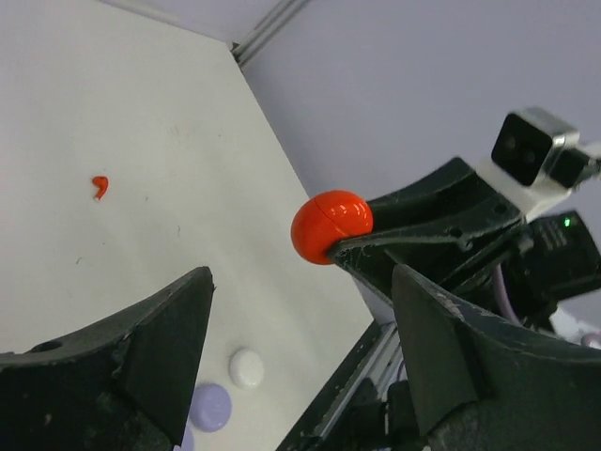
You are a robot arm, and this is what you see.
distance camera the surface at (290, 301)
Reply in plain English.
Somewhere near 0.607 meters.

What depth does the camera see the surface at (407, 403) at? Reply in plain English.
Looks like 0.505 meters.

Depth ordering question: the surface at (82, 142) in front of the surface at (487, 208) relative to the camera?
no

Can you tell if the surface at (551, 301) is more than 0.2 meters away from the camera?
yes

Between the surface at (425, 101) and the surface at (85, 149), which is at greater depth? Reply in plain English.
The surface at (425, 101), it's more distant.

